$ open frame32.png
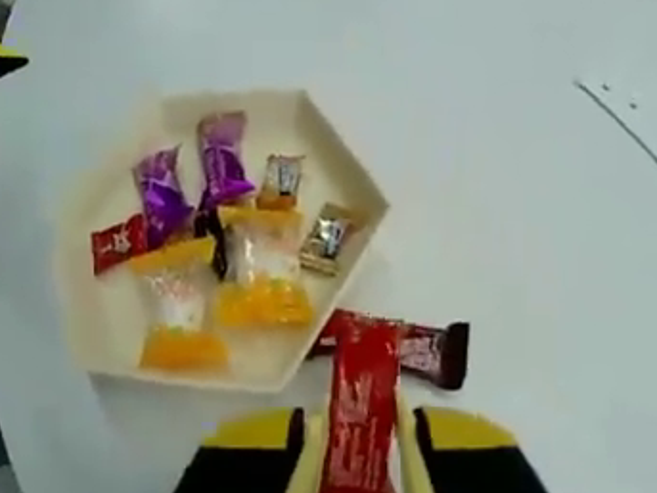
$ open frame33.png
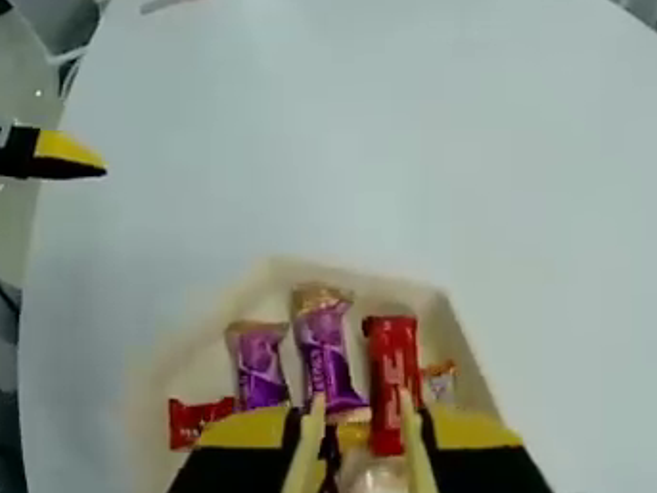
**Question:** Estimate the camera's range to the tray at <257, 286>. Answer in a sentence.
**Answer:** The camera is 25.2 cm from the tray at <257, 286>.

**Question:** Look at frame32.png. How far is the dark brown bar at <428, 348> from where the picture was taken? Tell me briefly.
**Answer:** Depth: 20.4 cm.

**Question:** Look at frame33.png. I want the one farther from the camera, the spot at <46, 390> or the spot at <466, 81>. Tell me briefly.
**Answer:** Probably the spot at <466, 81>.

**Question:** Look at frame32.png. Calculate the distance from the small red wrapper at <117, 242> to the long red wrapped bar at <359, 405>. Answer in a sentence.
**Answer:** The distance is about 18.0 cm.

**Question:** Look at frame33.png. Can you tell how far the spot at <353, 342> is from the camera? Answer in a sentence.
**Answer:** That's 24.3 cm.

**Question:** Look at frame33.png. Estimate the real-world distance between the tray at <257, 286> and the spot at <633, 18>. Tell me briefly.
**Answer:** Estimated: 105.3 cm.

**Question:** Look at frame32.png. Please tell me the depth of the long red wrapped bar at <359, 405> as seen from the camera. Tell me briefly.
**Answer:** Looks like 14.7 cm.

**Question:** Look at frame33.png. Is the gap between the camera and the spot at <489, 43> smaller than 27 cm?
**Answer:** no

